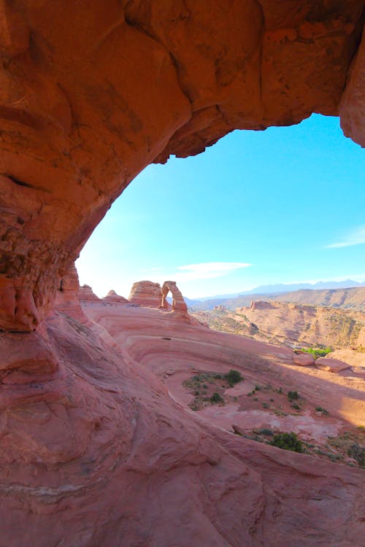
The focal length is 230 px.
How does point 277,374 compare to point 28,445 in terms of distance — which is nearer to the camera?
point 28,445

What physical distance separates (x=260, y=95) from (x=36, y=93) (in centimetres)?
347

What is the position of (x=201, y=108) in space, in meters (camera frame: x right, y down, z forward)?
(0.33, -2.94, 4.15)

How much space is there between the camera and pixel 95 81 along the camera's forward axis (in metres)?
2.87

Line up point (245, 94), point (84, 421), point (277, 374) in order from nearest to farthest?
point (84, 421)
point (245, 94)
point (277, 374)

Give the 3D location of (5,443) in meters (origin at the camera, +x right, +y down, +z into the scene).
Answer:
(-2.09, 2.00, 2.75)

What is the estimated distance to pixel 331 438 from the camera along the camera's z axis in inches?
366

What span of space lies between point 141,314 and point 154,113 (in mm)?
21155

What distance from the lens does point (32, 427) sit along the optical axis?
9.50 ft

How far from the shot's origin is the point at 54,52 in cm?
254

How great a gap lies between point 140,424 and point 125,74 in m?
5.20

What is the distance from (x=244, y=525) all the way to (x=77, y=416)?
2.79 meters

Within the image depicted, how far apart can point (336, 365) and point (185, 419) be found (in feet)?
55.9

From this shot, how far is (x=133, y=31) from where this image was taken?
115 inches

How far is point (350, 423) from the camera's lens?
1102cm

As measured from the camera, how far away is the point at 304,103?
162 inches

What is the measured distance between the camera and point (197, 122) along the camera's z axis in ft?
15.5

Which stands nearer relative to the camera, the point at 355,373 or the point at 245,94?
the point at 245,94

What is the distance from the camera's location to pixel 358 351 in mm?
21625

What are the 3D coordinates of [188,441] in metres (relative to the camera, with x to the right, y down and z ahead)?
(0.11, 2.94, 4.07)

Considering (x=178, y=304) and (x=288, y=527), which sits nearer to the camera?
(x=288, y=527)

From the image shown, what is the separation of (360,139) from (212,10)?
2.64 metres

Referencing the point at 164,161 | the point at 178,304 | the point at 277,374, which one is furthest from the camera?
the point at 178,304
